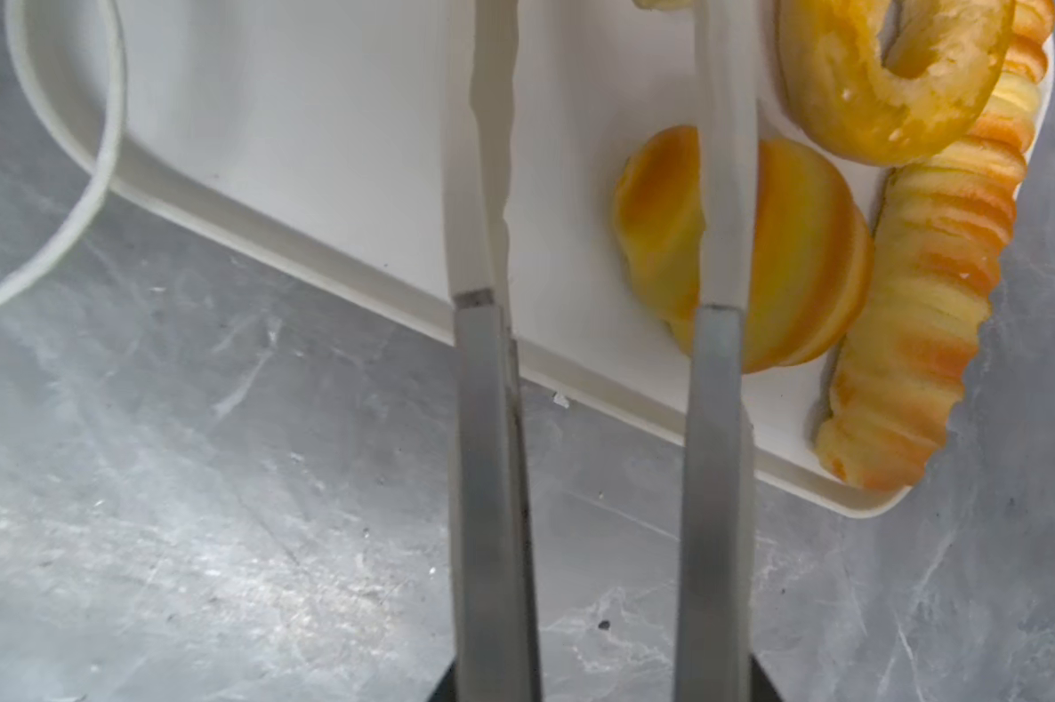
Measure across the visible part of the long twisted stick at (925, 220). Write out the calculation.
Physical size ≈ 4.8 cm
Opposite edges: (879, 207), (1008, 243)
Size in the image = √((1008 − 879)² + (243 − 207)²) = 134 px
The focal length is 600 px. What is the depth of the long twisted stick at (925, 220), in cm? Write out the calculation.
Distance from the camera = focal length × physical size ÷ size in the image = 600 × 4.8 ÷ 134 = 21.5 cm
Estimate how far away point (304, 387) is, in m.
0.16
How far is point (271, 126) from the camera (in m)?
0.15
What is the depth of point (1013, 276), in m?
0.28
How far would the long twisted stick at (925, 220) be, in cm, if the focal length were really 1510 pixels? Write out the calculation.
Distance from the camera = focal length × physical size ÷ size in the image = 1510 × 4.8 ÷ 134 = 54.1 cm
